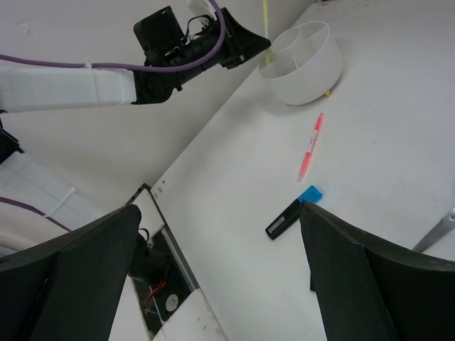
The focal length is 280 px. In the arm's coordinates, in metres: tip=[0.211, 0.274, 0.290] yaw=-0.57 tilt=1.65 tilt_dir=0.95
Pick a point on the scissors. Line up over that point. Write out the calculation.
Scissors: pixel (424, 244)
Spot straight below the gripper: (372, 331)
Gap right in the picture ≈ 0.085 m
Gap up in the picture ≈ 0.071 m
Picture right, in the arm's axes = (cos(yaw), sin(yaw)) = (cos(-0.57), sin(-0.57)) = (0.842, -0.540)
Picture up, in the arm's axes = (-sin(yaw), cos(yaw)) = (0.540, 0.842)
Move = gap right × picture right + gap up × picture up = 0.085 × (0.842, -0.540) + 0.071 × (0.540, 0.842) = (0.110, 0.014) m
New position = tip + move = (0.211, 0.274) + (0.110, 0.014) = (0.321, 0.288) m
Distance to move = √(0.110² + 0.014²) = 0.111 m
Lined up before moving (within 0.02 m)? 0.111 ≥ 0.02, so no
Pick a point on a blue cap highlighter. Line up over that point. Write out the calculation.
Blue cap highlighter: pixel (289, 216)
Spot straight below the gripper: (372, 331)
Gap right in the picture ≈ -0.059 m
Gap up in the picture ≈ 0.166 m
Picture right, in the arm's axes = (cos(yaw), sin(yaw)) = (cos(-0.57), sin(-0.57)) = (0.842, -0.540)
Picture up, in the arm's axes = (-sin(yaw), cos(yaw)) = (0.540, 0.842)
Move = gap right × picture right + gap up × picture up = -0.059 × (0.842, -0.540) + 0.166 × (0.540, 0.842) = (0.040, 0.172) m
New position = tip + move = (0.211, 0.274) + (0.040, 0.172) = (0.251, 0.446) m
Distance to move = √(0.040² + 0.172²) = 0.177 m
Lined up before moving (within 0.02 m)? 0.177 ≥ 0.02, so no
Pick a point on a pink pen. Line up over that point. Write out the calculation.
Pink pen: pixel (306, 163)
Spot straight below the gripper: (372, 331)
Gap right in the picture ≈ -0.015 m
Gap up in the picture ≈ 0.260 m
Picture right, in the arm's axes = (cos(yaw), sin(yaw)) = (cos(-0.57), sin(-0.57)) = (0.842, -0.540)
Picture up, in the arm's axes = (-sin(yaw), cos(yaw)) = (0.540, 0.842)
Move = gap right × picture right + gap up × picture up = -0.015 × (0.842, -0.540) + 0.260 × (0.540, 0.842) = (0.128, 0.227) m
New position = tip + move = (0.211, 0.274) + (0.128, 0.227) = (0.339, 0.501) m
Distance to move = √(0.128² + 0.227²) = 0.261 m
Lined up before moving (within 0.02 m)? 0.261 ≥ 0.02, so no
